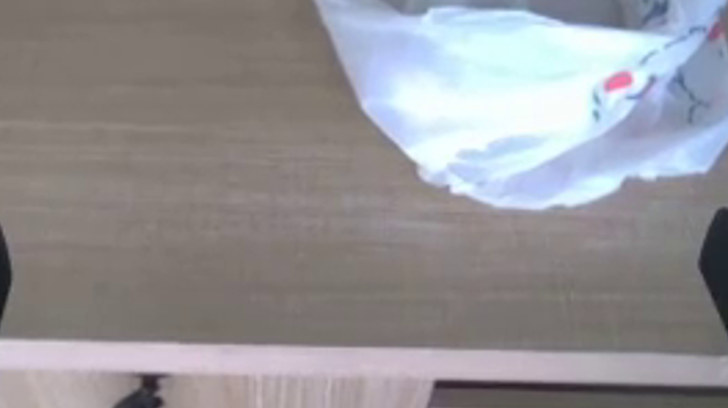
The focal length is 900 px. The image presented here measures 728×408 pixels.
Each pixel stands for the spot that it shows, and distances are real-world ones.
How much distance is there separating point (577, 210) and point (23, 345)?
0.281m

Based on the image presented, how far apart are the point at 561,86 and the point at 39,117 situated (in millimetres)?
270

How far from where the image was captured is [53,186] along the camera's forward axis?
1.487 feet

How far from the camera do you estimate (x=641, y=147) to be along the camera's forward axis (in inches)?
18.38

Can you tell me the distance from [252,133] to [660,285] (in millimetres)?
219

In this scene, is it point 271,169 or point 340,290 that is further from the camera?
point 271,169

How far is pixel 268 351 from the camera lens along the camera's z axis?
409 millimetres

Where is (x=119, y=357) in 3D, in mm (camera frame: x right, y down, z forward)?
(-112, 71, 407)

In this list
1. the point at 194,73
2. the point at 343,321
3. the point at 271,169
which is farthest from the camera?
the point at 194,73

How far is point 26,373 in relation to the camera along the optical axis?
17.39 inches

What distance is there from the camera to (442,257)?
44.8 centimetres

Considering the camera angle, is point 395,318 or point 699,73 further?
point 699,73

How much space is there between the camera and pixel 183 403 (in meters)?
0.476

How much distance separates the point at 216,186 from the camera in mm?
463

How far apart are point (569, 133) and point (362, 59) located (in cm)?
10.6

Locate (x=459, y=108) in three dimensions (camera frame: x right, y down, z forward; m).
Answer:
(0.044, -0.043, 0.432)

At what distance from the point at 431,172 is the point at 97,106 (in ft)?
0.611

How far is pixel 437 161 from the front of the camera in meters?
0.450

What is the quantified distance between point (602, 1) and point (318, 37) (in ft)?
0.558

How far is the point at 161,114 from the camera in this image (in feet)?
1.610

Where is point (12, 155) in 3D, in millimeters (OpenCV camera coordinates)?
(-184, -25, 464)

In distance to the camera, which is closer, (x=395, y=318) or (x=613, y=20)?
(x=395, y=318)

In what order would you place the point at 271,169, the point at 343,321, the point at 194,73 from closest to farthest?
the point at 343,321 → the point at 271,169 → the point at 194,73
